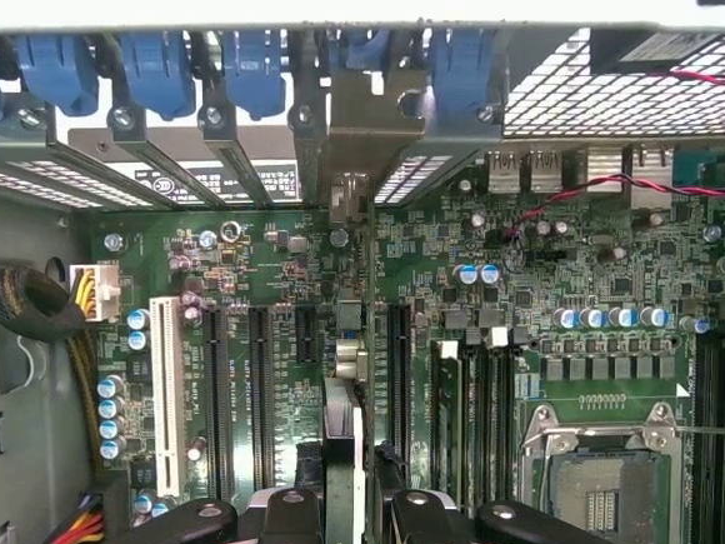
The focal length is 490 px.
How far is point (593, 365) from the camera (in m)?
0.219
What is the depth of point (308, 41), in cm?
10.0
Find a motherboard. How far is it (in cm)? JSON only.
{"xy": [520, 365], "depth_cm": 22.4}
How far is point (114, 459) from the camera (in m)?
0.220
